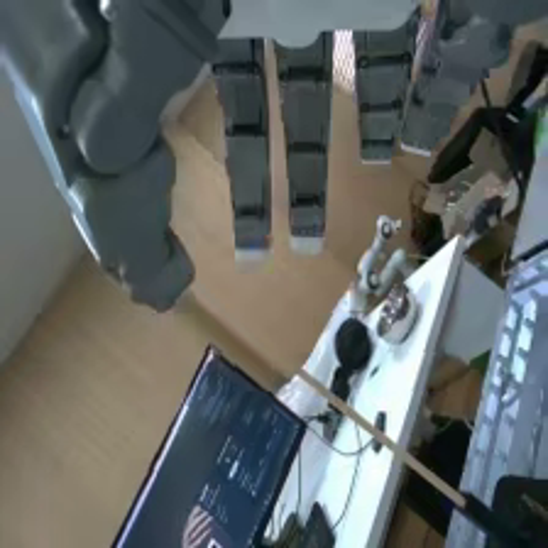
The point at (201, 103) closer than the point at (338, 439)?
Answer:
nope
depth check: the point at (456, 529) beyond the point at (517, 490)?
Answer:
yep
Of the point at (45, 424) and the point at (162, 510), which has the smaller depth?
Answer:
the point at (162, 510)
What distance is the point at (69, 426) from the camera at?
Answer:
255.2cm
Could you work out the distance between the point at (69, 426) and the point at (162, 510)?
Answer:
215.0cm
